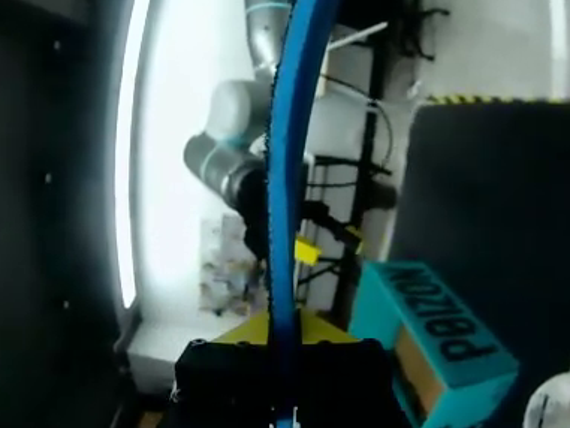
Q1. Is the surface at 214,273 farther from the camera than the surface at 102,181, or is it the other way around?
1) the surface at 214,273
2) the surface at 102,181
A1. 1)

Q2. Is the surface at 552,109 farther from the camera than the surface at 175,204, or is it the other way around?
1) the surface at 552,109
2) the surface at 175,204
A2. 2)

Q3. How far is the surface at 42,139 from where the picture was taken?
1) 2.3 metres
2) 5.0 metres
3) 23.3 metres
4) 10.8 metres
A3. 1)

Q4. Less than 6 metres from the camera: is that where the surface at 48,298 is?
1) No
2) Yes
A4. 2)

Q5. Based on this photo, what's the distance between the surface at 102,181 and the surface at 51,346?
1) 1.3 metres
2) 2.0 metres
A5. 2)

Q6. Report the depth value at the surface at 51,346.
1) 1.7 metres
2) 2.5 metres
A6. 2)

